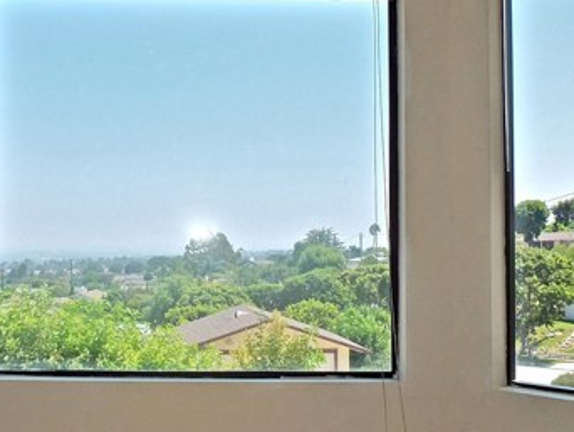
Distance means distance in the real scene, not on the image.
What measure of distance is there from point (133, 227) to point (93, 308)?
33 centimetres

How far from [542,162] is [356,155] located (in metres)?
0.62

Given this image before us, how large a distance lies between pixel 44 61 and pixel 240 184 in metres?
0.85

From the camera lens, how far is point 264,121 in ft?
9.25

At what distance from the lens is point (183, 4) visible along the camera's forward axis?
110 inches

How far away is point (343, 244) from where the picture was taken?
9.24ft

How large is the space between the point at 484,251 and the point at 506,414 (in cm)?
55

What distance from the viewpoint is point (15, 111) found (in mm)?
2711

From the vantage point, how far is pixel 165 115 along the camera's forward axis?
2788 millimetres

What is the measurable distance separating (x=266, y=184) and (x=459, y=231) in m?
0.69

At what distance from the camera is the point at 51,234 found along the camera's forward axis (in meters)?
2.72

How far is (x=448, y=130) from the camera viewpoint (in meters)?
2.76

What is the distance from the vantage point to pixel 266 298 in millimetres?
2789

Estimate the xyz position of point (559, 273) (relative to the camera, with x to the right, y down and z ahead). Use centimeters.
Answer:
(89, 19, 264)

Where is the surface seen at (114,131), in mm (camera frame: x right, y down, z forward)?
(-634, -310, 2764)

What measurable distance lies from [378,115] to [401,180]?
26 cm

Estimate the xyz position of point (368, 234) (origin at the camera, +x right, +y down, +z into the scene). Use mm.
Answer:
(289, 68, 2821)

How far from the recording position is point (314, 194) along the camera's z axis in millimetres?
2827
